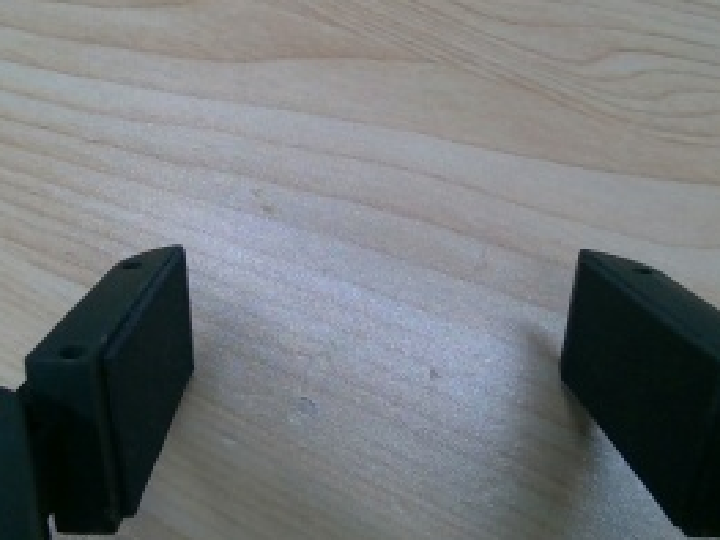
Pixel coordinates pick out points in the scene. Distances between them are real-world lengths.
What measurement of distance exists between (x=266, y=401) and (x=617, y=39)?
120mm

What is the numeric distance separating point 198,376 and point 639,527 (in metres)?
0.076

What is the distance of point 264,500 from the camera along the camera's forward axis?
9.4 centimetres

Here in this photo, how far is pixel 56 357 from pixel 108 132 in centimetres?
8.0

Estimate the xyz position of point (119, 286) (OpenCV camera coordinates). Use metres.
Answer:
(-0.032, 0.002, 0.077)

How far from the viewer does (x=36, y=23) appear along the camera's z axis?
0.142m

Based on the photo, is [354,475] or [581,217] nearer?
[354,475]

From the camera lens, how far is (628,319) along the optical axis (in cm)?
7.9

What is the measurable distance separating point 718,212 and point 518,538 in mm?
78

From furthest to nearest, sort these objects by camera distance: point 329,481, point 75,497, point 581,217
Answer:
point 581,217
point 329,481
point 75,497

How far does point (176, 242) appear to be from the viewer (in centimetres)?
11.5

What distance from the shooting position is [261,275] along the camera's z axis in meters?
0.113

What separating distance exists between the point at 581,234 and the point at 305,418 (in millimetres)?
65

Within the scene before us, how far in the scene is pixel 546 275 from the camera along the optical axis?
11.6 centimetres

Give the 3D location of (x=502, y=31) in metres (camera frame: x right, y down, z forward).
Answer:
(0.034, -0.058, 0.146)

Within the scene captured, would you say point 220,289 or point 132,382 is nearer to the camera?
point 132,382

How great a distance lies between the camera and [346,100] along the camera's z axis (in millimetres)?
134

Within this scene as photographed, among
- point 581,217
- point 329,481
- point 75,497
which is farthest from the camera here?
point 581,217

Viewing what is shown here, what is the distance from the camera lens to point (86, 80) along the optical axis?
13.4 cm

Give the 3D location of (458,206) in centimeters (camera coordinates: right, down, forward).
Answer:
(2.0, -1.3, 12.2)

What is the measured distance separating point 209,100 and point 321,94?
2.5 cm

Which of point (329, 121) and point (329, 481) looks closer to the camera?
point (329, 481)

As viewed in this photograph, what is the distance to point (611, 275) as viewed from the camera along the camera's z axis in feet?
0.273
